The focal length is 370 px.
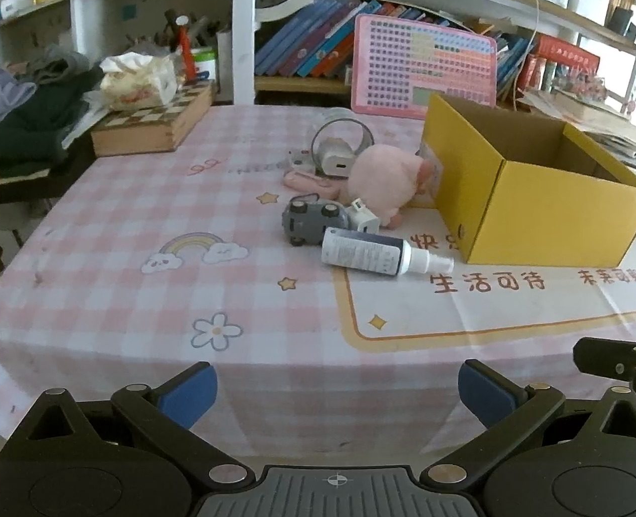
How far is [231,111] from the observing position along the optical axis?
0.671 meters

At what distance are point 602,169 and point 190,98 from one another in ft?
2.183

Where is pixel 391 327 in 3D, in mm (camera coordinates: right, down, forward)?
(59, 55, 292)

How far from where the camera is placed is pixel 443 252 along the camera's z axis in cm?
37.3

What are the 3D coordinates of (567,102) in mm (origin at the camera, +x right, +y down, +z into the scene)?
(544, -354, 642)

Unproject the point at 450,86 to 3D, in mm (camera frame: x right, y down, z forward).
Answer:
(271, -362, 687)

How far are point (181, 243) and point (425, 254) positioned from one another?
0.236 meters

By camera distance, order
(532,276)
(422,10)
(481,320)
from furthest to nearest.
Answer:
(422,10), (532,276), (481,320)

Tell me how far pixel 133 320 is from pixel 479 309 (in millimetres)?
299

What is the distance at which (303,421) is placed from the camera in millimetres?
292

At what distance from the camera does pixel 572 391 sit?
0.298 metres

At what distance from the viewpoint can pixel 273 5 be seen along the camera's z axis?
618 mm

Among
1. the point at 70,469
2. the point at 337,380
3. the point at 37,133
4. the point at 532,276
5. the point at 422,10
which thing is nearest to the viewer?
the point at 70,469

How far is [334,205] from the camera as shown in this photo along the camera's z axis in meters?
0.346

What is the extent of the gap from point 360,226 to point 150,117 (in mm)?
392

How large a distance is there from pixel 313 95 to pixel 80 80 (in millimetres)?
483

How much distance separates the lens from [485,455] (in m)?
0.061

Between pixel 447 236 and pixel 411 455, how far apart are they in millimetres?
238

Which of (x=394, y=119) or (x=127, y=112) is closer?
(x=127, y=112)

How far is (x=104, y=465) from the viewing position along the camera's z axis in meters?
0.056

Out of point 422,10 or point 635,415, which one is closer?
point 635,415

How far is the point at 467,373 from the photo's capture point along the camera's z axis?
0.119 metres

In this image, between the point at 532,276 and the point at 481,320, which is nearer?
the point at 481,320
